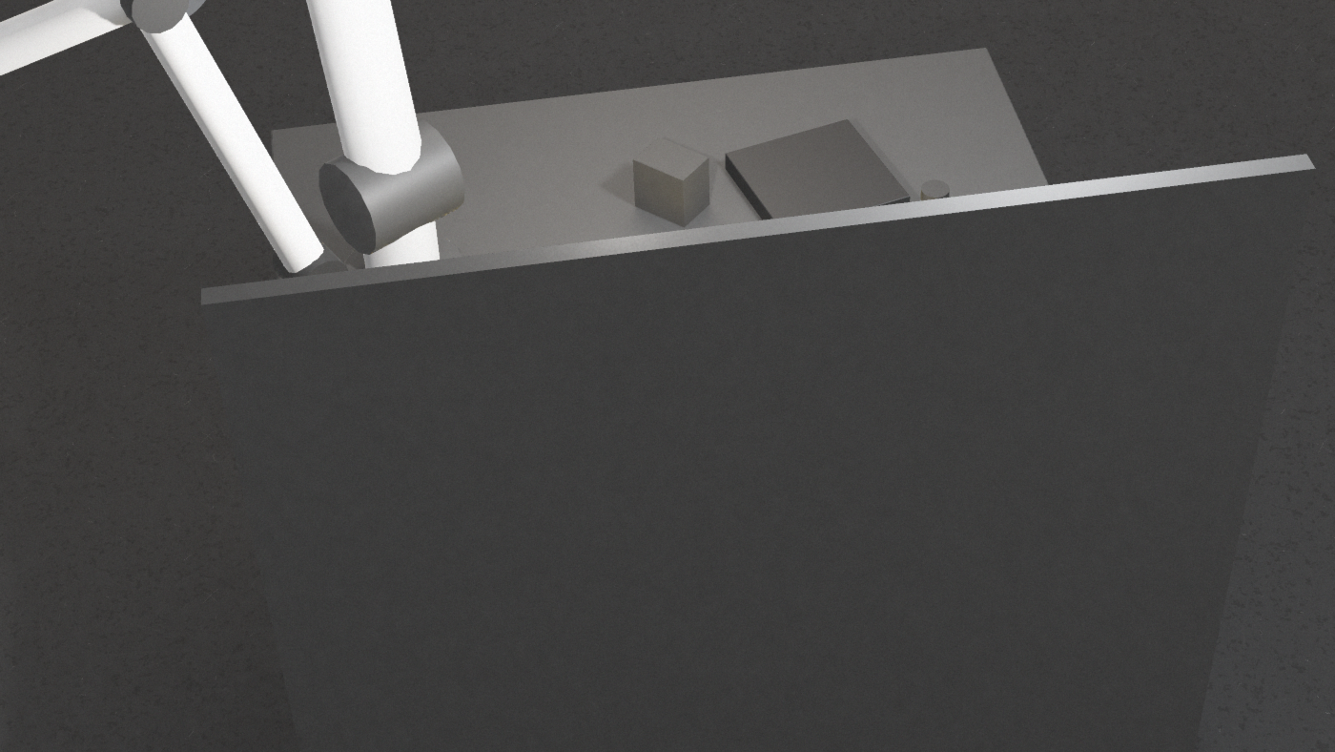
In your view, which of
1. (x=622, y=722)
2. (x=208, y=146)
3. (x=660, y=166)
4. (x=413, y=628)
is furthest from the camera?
(x=208, y=146)

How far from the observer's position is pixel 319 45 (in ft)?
7.609

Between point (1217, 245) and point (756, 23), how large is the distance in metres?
2.191

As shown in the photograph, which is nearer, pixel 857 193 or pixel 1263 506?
pixel 857 193

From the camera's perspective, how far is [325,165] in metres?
2.408

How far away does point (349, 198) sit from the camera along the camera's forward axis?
7.867 ft

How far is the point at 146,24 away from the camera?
2.035 m

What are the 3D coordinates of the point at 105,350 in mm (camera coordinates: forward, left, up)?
(3449, 848, 38)

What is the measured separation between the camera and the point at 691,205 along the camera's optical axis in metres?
2.608

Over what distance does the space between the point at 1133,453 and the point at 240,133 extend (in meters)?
0.890

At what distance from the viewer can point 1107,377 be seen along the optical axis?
2012mm

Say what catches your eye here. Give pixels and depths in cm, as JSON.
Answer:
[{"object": "box", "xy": [813, 174], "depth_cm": 264.0}]

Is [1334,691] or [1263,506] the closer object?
[1334,691]

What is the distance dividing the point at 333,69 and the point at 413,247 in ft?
0.749

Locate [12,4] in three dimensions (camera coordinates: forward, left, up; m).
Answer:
(4.145, 1.187, 0.673)

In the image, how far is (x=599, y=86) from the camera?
3.909 m

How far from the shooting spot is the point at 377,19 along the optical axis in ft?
7.535

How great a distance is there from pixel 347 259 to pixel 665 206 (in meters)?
0.366
